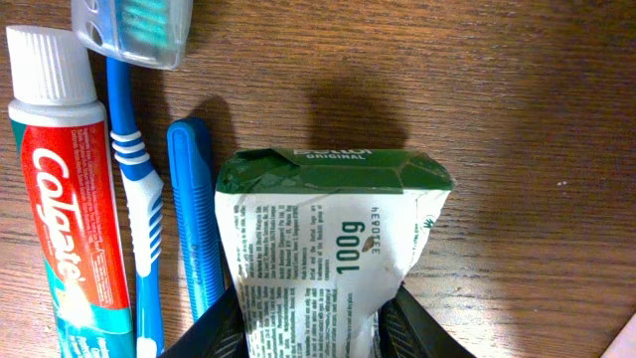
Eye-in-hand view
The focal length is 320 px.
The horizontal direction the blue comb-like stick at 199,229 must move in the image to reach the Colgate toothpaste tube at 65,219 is left.
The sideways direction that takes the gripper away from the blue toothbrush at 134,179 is right.
